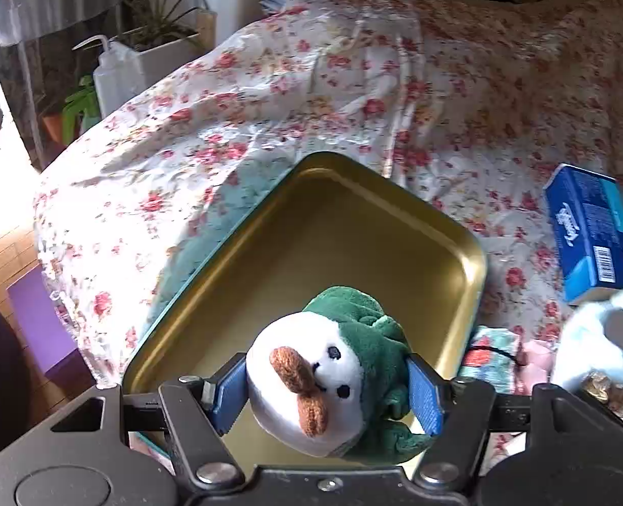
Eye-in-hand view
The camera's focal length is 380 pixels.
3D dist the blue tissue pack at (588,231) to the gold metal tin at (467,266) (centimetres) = 14.2
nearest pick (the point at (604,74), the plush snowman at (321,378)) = plush snowman at (321,378)
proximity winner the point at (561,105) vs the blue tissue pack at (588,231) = blue tissue pack at (588,231)
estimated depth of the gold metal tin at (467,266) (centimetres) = 34.1
